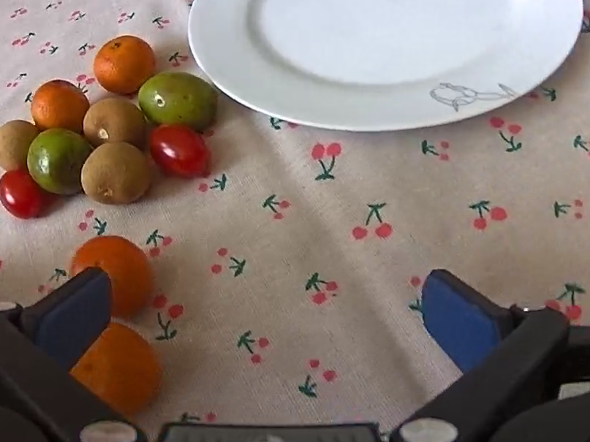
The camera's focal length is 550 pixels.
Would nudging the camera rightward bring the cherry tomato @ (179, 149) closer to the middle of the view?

no

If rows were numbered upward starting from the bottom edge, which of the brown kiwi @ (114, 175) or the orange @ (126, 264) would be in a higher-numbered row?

the brown kiwi

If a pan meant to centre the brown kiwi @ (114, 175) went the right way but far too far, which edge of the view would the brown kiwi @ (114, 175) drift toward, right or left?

right

